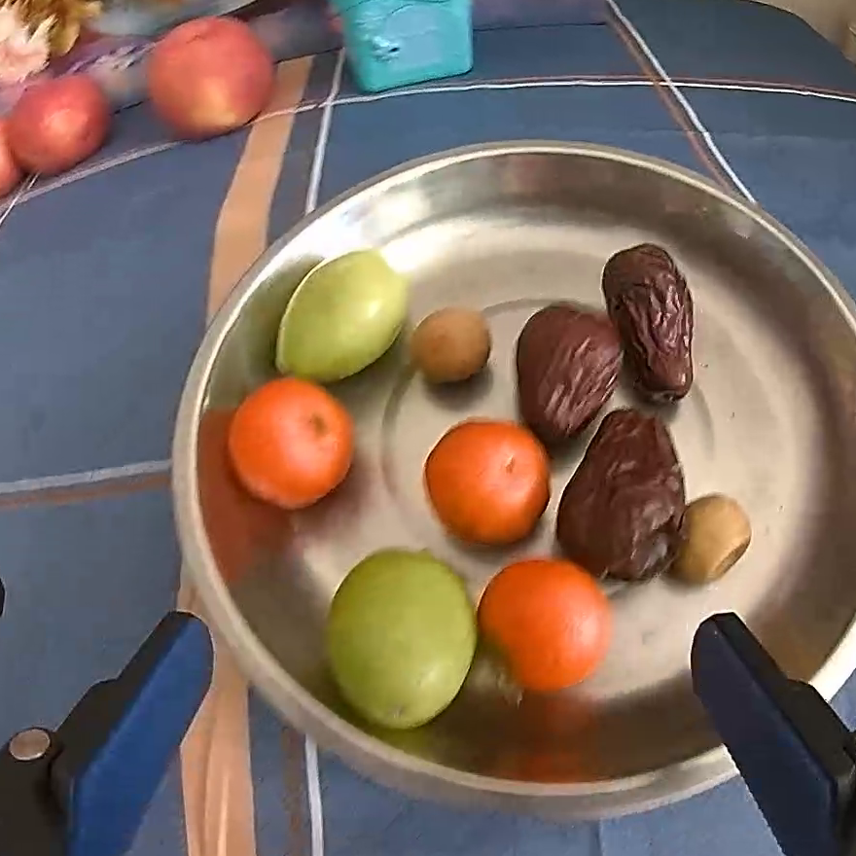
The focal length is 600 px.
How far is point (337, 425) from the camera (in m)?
0.175
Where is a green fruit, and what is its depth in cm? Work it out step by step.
Location: (399, 623)
Edges: (326, 639), (476, 639)
Size in pixels = 476 − 326 = 150 px
True size ≈ 3.6 cm
Depth = focal length × true size / size in pixels = 600 × 3.6 / 150 = 14.4 cm
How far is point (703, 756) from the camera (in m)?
0.116
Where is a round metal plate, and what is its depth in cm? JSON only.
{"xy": [788, 420], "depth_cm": 18.0}
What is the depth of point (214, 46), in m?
0.250
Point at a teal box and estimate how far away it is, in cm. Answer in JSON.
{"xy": [404, 8], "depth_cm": 25.0}
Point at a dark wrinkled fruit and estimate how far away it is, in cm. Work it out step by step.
Location: (621, 509)
Edges: (566, 487), (685, 501)
Size in pixels = √((685 − 566)² + (501 − 487)²) = 120 px
True size ≈ 3.2 cm
Depth = focal length × true size / size in pixels = 600 × 3.2 / 120 = 16.0 cm
